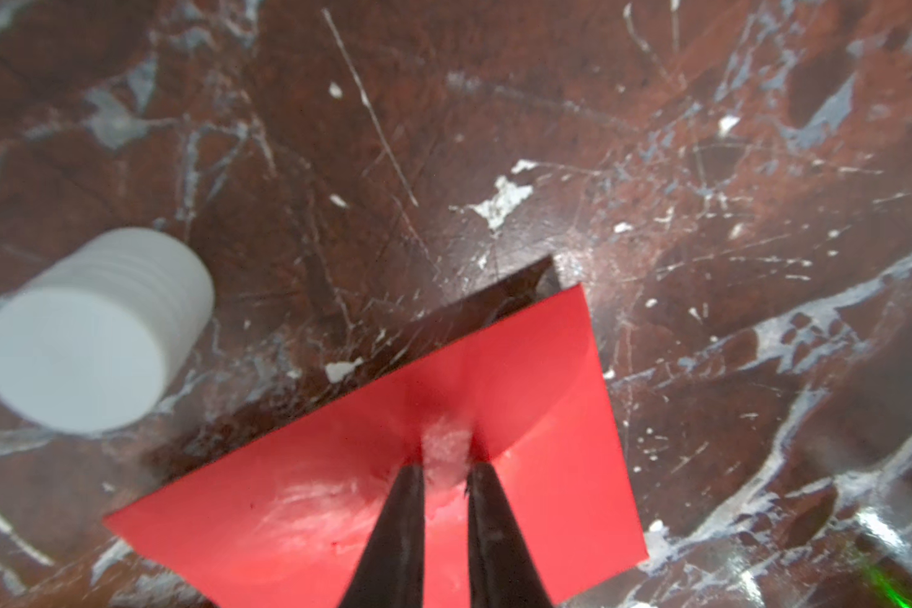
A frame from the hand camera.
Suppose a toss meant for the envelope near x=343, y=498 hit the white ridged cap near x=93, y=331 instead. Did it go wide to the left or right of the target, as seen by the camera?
left

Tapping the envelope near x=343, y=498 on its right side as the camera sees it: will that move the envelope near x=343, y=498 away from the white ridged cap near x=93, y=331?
no

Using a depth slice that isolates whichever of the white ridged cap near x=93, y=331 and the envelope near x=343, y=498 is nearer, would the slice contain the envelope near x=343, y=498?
no

